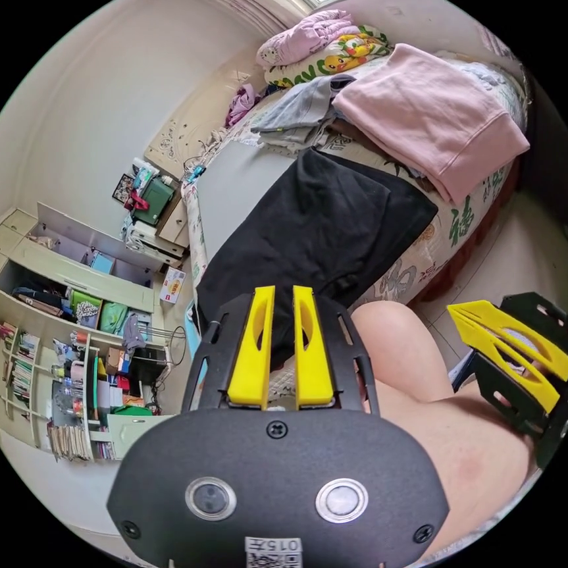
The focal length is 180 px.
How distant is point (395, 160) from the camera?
306 mm

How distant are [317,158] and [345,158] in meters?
0.10

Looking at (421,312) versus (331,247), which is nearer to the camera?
(331,247)

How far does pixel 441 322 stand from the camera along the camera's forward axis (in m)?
0.56

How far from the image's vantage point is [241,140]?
3.395ft

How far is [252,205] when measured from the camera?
56.4 cm

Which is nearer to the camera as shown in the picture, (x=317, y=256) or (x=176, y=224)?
(x=317, y=256)

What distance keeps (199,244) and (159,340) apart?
1.67 m

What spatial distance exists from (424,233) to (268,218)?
35.8 cm

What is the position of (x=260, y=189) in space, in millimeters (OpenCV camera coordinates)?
(-79, -315, 571)

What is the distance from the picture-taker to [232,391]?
2.38 inches

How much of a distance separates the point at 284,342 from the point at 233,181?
29.31 inches

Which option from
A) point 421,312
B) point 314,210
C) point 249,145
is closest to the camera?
point 314,210

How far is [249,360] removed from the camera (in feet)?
0.24

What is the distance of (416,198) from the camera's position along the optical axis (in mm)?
265

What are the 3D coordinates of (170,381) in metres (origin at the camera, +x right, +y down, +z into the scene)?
(-1.210, 1.038, 1.585)

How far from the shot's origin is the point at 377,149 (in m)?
0.34

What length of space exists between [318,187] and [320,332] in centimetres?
35.8

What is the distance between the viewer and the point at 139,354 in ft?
4.67

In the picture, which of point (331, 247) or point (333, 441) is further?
point (331, 247)

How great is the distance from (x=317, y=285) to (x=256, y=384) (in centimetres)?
28.7

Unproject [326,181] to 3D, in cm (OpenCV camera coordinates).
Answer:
(8.9, -21.4, 34.9)

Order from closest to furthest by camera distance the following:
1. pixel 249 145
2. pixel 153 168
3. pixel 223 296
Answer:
1. pixel 223 296
2. pixel 249 145
3. pixel 153 168
